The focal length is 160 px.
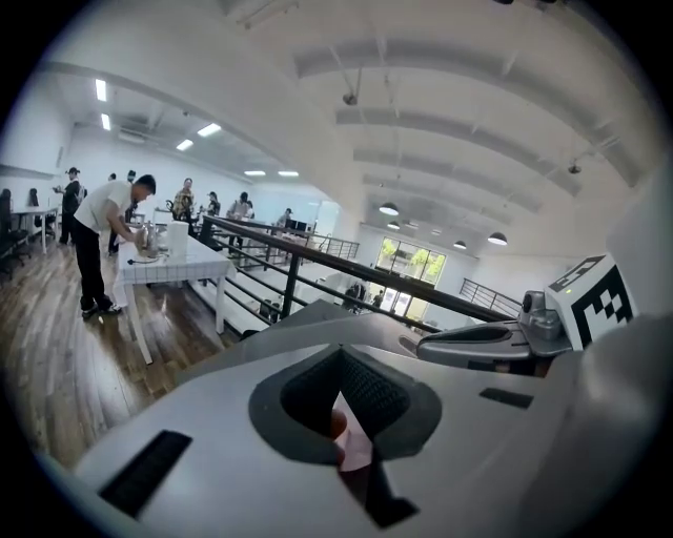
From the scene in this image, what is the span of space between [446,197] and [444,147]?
220.2 centimetres

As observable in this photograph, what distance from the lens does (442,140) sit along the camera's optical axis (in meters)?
2.405

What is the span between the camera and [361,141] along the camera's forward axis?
11.160ft

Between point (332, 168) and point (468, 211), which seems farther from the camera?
point (468, 211)

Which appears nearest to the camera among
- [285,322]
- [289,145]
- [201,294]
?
[285,322]

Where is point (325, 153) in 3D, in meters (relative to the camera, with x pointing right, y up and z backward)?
(-0.292, 2.554, -3.118)

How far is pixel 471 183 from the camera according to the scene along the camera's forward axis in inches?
124.35

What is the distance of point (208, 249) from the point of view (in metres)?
1.200

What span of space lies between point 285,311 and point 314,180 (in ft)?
9.861

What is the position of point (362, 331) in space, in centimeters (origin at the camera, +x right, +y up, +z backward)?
(5.6, -15.3, -35.9)

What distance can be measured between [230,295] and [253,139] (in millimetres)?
2019

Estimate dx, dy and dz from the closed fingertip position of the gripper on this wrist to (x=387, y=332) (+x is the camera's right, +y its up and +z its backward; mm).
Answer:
(119, -116, -274)

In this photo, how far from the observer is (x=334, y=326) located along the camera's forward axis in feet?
1.084

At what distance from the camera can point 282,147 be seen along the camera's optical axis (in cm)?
209.0

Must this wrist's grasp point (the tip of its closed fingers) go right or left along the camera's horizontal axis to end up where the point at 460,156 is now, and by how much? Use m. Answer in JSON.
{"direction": "right", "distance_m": 2.747}

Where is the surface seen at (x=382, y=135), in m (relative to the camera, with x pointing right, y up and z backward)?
(1.002, 3.035, -2.942)

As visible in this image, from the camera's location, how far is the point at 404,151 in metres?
3.379

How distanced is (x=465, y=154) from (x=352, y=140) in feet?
8.922

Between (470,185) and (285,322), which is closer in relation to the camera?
(285,322)

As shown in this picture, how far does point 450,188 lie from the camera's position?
3.960 meters

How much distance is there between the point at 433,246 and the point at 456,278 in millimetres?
1761

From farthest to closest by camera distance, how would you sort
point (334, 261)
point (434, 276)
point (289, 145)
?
point (434, 276) → point (289, 145) → point (334, 261)

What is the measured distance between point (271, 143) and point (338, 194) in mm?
2655

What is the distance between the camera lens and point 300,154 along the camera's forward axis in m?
2.507

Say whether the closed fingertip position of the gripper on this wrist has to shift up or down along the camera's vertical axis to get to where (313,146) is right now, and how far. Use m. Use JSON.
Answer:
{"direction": "up", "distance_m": 2.480}

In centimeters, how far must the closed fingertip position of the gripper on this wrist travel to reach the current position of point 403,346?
34.3

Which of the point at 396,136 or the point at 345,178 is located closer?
the point at 396,136
